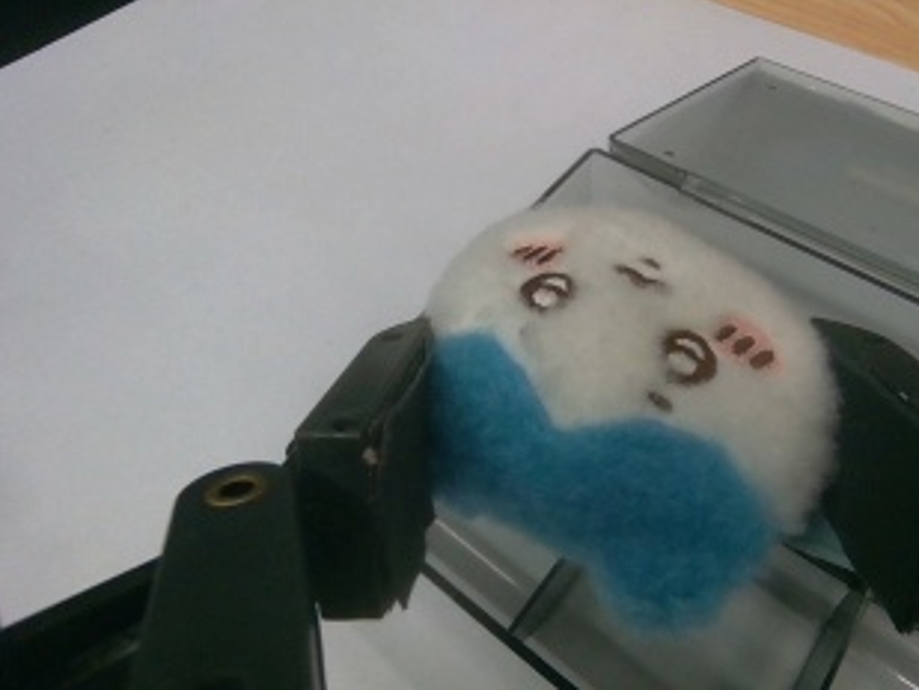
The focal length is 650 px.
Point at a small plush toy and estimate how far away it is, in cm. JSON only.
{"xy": [634, 388], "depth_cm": 6.9}
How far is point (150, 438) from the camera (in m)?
0.199
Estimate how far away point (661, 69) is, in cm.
29.1
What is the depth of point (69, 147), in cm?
28.2
